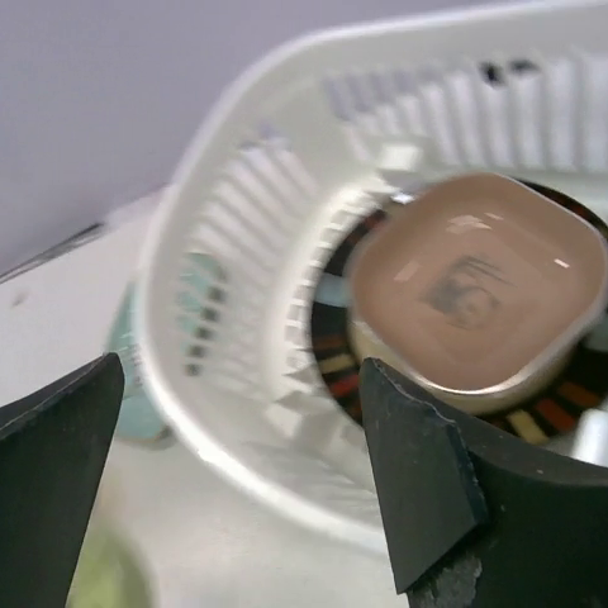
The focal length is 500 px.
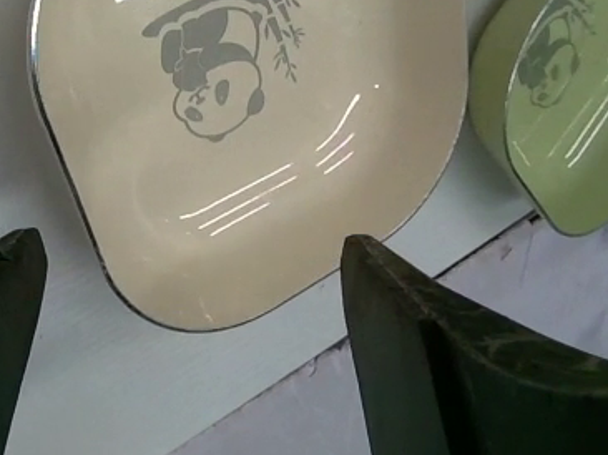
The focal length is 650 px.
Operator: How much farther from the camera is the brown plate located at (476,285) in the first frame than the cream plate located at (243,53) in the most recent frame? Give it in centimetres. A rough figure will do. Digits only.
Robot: 12
